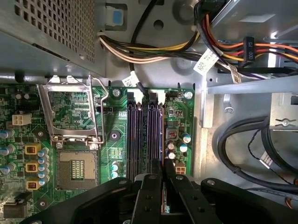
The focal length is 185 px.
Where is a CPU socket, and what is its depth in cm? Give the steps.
Location: (74, 168)
Endpoints: (57, 170), (96, 170)
Size in the image = 96 - 57 = 39 px
Actual size ≈ 4.0 cm
Depth = focal length * actual size / size in the image = 185 * 4.0 / 39 = 19.0 cm
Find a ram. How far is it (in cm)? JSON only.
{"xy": [162, 135], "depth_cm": 17.2}
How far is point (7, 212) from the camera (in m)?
0.191
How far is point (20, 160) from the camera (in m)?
0.186
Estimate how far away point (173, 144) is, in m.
0.180
